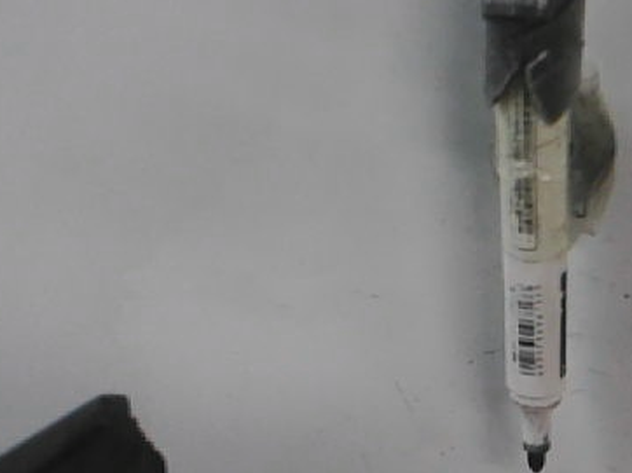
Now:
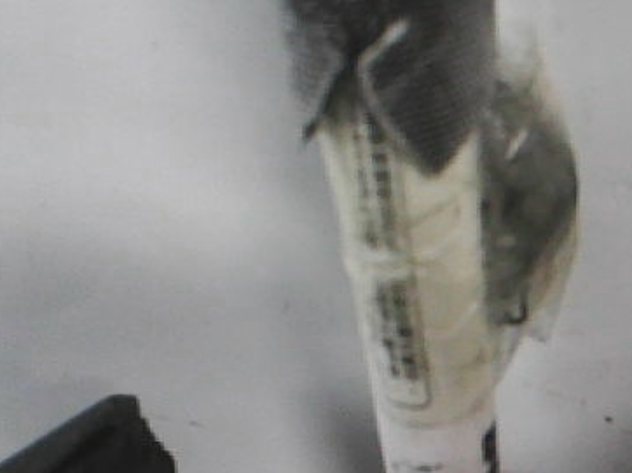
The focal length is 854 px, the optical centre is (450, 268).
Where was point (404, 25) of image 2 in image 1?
[546, 53]
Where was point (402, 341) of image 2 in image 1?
[526, 211]
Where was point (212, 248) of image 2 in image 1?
[405, 184]
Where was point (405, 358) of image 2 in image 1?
[527, 221]
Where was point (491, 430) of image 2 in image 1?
[565, 274]
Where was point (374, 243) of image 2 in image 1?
[518, 157]
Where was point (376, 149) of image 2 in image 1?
[525, 109]
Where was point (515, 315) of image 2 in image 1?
[580, 212]
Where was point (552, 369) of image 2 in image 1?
[595, 263]
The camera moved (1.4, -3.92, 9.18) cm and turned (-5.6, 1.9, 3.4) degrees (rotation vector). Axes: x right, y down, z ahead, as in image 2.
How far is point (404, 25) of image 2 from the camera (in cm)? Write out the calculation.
Match in image 1: (546, 53)
Lens distortion: small
Corrected for the turn = (546, 53) rotated by (5.6, -1.9, -3.4) degrees = (504, -42)
Parallax in x = 504 − 404 = 100 px
Pixels from centre = 504 − 450 = 54 px
Depth = (focal length × move right − pixels from centre × move ahead) ÷ parallax = (854 × 1.4 − 54 × 9.18) ÷ 100 = (1195.6 − 495.72) ÷ 100 = 699.88 ÷ 100 = 7.0 cm
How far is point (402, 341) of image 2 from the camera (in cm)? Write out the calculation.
Match in image 1: (526, 211)
Lens distortion: small
Corrected for the turn = (526, 211) rotated by (5.6, -1.9, -3.4) degrees = (492, 123)
Parallax in y = 123 − 341 = -218 px
Pixels from centre = 123 − 268 = -145 px
Depth = (focal length × move down − pixels from centre × move ahead) ÷ parallax = (854 × (-3.92) − (-145) × 9.18) ÷ (-218) = (-3347.68 − (-1331.1)) ÷ (-218) = -2016.58 ÷ (-218) = 9.3 cm
